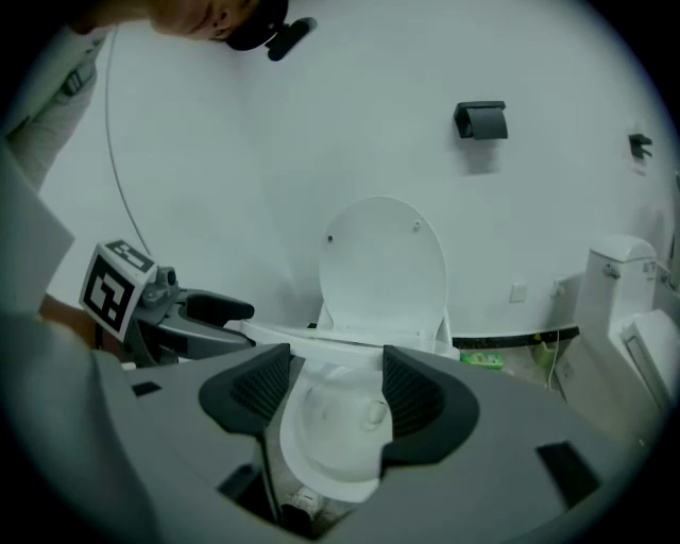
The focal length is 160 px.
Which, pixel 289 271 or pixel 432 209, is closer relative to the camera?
pixel 432 209

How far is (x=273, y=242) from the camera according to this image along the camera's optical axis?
95.8cm

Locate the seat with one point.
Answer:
(318, 343)

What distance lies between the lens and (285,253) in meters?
1.011

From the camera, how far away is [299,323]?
43.70 inches

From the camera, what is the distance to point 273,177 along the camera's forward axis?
2.677 ft

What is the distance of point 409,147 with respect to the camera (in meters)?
0.502

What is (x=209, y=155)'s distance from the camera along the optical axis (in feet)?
1.882

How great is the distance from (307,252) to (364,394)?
29.79 inches

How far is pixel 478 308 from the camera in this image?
1.999ft

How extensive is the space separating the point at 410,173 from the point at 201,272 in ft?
3.198

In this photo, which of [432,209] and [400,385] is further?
[432,209]

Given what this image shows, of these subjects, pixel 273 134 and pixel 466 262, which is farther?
pixel 273 134

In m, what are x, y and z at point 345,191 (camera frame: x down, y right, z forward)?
(-0.351, 0.030, 0.688)

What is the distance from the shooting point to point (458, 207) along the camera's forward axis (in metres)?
0.515

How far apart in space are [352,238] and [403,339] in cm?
31.9

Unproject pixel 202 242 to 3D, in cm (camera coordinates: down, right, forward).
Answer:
(-11.6, -61.6, 58.7)

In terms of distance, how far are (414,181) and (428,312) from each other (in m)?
0.495
